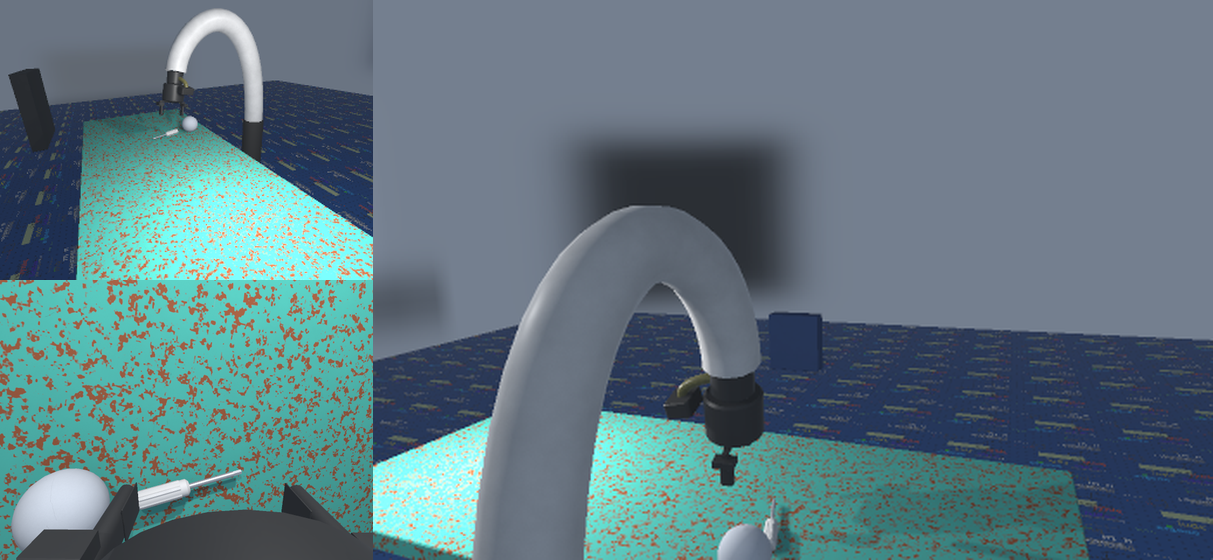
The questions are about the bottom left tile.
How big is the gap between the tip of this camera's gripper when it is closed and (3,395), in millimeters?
195

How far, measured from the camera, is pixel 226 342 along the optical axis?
0.604ft

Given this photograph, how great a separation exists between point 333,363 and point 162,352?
0.685 ft

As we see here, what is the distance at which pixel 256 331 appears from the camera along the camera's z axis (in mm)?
188

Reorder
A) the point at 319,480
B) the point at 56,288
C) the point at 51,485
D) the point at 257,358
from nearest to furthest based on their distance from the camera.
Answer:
the point at 51,485
the point at 56,288
the point at 257,358
the point at 319,480

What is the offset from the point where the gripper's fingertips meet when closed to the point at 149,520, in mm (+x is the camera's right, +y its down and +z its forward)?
(-56, 73, 104)

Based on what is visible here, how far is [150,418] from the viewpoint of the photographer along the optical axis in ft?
0.596

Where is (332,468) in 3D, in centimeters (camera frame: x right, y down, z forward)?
(20.2, 6.7, 24.0)

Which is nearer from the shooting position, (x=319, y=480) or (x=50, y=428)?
(x=50, y=428)

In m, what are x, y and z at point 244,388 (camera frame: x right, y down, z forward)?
(0.066, -0.035, 0.196)

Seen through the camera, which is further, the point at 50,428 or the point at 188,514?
the point at 188,514

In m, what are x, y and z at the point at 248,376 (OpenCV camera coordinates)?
(0.071, -0.049, 0.195)

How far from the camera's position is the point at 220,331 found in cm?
18.1

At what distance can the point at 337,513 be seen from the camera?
0.840ft

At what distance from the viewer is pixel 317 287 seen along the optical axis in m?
0.193

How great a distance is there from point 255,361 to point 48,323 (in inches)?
7.98

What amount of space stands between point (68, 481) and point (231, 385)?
0.576 feet

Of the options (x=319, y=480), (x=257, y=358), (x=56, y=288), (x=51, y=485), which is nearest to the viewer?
(x=51, y=485)

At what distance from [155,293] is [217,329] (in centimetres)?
6.8

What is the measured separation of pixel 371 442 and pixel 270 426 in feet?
0.545

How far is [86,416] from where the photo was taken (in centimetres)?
17.0

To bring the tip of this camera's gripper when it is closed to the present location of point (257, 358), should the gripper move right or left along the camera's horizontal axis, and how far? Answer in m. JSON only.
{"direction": "right", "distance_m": 0.066}

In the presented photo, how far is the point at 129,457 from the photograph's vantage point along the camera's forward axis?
18.4cm

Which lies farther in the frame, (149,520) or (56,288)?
(149,520)

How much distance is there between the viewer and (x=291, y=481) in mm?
230

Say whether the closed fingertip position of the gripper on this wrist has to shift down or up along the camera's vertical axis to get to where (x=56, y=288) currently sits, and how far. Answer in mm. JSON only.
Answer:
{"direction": "up", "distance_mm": 156}

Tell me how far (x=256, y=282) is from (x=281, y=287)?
3.0 cm
